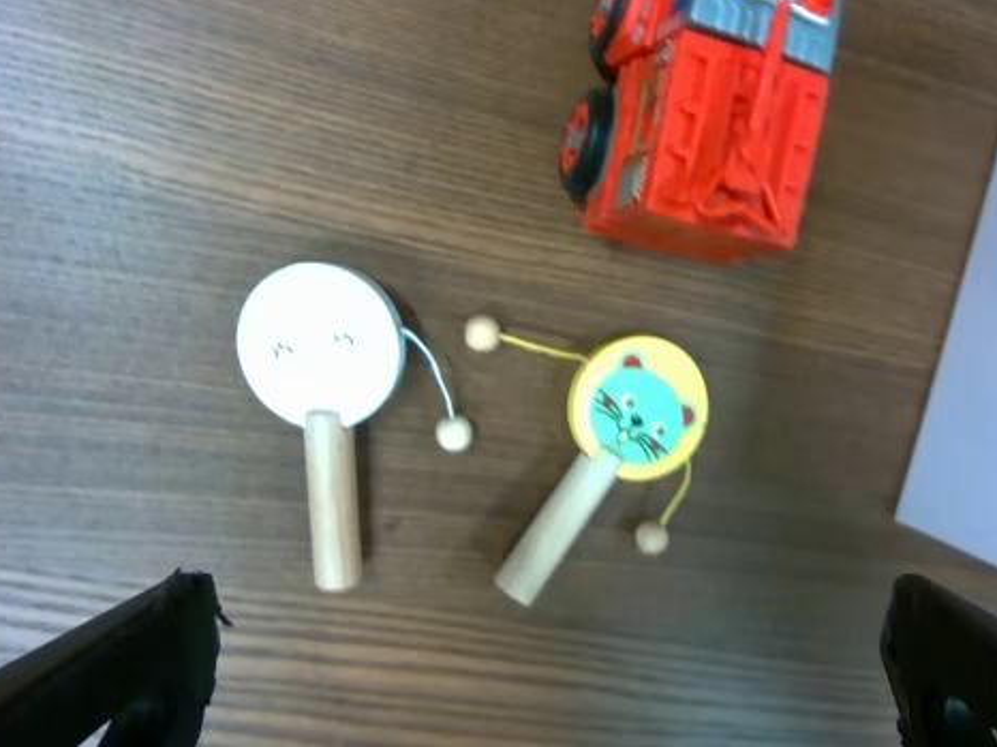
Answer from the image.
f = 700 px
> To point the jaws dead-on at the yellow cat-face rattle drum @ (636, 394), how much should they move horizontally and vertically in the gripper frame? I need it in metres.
Right by 0.028 m, down by 0.043 m
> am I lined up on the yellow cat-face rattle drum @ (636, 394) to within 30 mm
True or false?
False
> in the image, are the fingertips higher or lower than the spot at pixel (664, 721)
Higher
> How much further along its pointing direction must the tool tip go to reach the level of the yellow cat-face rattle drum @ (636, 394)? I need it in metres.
Around 0.140 m
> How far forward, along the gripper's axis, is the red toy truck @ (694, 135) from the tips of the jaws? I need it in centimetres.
Around 11.0 cm
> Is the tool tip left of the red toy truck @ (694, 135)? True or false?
True
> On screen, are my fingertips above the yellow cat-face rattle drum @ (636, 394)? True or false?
False
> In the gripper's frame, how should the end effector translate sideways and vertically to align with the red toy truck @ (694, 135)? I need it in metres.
Right by 0.035 m, up by 0.047 m
